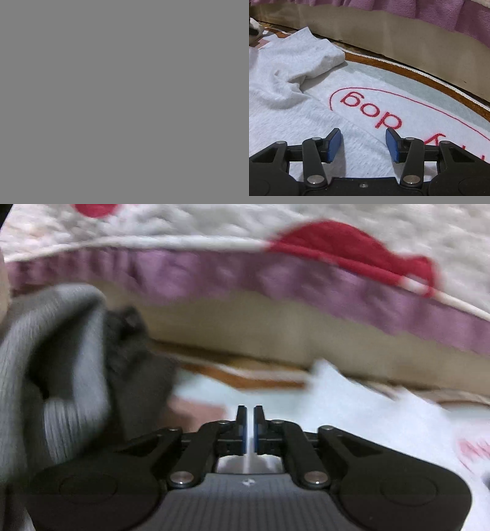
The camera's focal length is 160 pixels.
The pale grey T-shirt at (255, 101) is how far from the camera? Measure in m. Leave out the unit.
0.181
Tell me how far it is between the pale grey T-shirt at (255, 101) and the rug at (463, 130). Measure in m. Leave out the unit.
0.266
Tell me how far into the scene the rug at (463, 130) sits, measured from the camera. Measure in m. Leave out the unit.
0.166
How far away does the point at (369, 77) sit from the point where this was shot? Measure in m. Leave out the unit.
0.230
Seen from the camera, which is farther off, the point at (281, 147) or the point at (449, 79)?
point at (449, 79)
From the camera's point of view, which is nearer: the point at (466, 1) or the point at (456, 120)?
point at (466, 1)
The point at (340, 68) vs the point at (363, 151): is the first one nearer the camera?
no
